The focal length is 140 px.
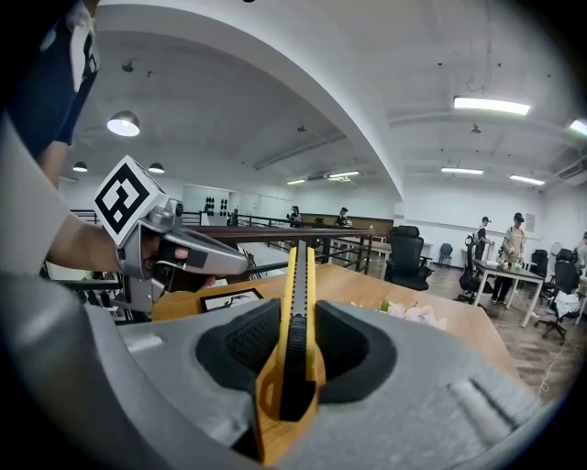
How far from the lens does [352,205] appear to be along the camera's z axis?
18.867 feet

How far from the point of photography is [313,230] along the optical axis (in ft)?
3.33

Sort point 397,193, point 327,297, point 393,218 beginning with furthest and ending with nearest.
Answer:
point 393,218 → point 397,193 → point 327,297

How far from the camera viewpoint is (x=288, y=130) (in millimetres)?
3190

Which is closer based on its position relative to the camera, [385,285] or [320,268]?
[385,285]

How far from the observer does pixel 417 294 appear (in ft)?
1.79

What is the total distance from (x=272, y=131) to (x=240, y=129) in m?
0.91

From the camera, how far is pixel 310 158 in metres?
4.62

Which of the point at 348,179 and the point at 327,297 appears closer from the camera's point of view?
the point at 327,297

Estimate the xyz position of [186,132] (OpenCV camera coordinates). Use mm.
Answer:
(-3299, -2978, 2951)

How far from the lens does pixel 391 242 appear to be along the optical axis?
6.097ft

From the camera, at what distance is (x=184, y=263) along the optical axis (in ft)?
0.40

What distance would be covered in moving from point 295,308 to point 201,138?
5.40 m

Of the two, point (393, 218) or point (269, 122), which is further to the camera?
point (393, 218)

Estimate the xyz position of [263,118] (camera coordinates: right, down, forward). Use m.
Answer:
(-0.795, -2.717, 2.734)

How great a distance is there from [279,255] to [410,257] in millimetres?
2789

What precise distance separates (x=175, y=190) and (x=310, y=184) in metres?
5.54

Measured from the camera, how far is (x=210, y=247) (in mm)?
141

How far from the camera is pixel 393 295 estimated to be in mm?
550

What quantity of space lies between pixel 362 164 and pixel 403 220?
2567mm

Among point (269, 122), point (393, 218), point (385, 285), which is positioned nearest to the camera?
point (385, 285)

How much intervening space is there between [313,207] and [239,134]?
158.54 inches

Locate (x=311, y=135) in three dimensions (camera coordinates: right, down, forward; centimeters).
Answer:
(39.6, -262.4, 330.5)
